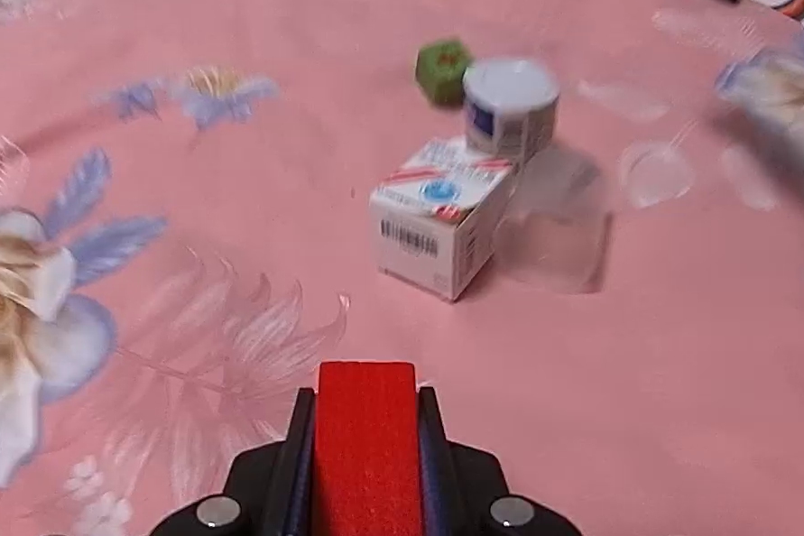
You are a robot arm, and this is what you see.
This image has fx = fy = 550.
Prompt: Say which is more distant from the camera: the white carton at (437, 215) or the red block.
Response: The white carton.

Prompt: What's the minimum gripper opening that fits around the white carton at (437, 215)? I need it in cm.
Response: 5.6 cm.

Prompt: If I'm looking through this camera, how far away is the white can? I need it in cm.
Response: 25.6 cm.

